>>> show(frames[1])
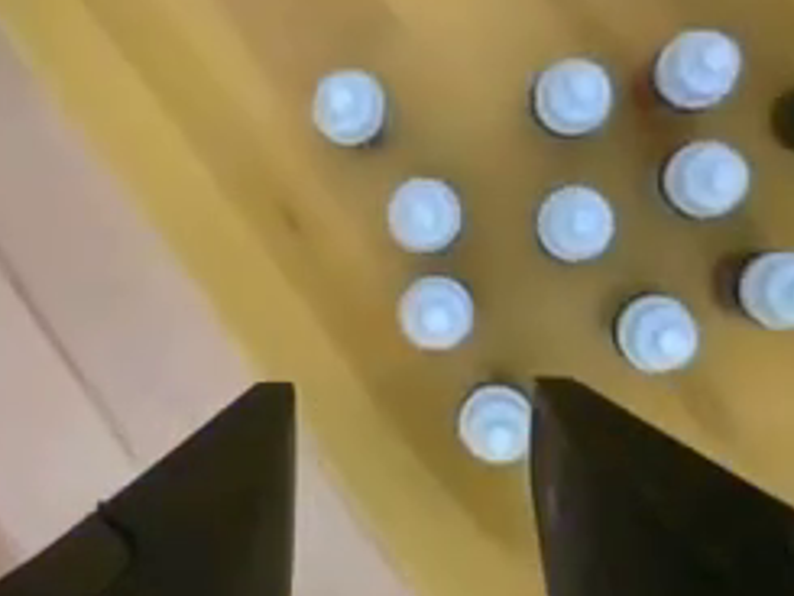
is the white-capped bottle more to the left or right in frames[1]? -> Right.
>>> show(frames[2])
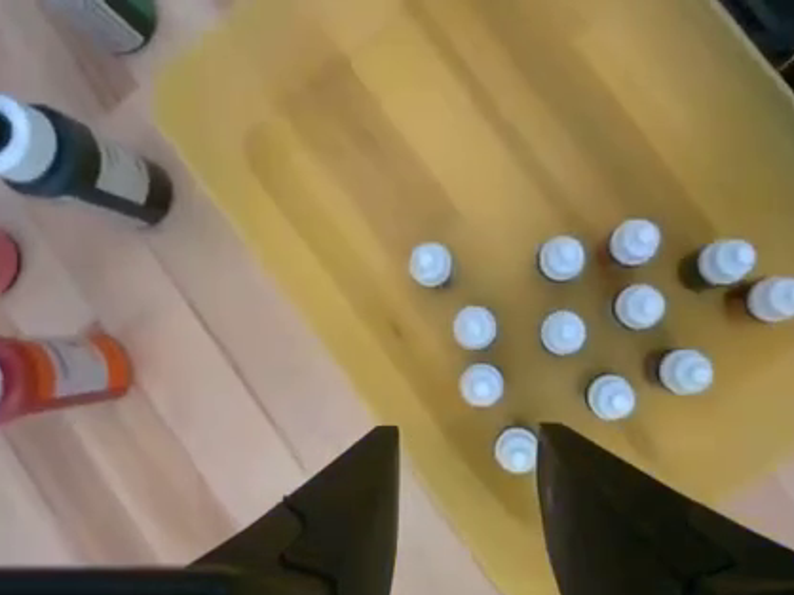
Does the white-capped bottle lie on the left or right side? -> Right.
